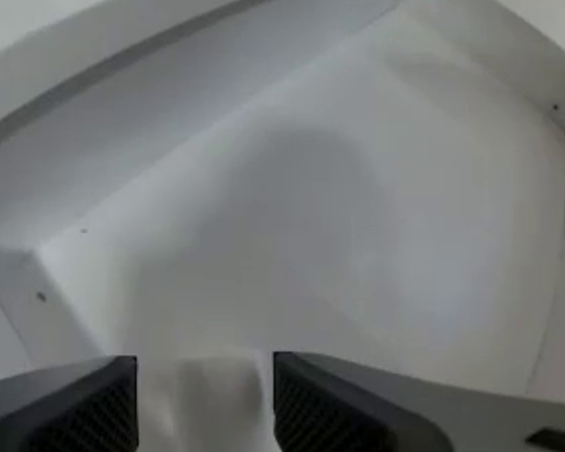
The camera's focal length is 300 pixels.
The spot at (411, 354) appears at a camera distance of one hundred seventy-three millimetres.
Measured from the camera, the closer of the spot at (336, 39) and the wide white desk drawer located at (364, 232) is the wide white desk drawer located at (364, 232).
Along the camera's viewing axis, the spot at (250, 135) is two hundred four millimetres out.
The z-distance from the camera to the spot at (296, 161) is two hundred five millimetres.
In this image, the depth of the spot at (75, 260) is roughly one hundred forty-five millimetres.
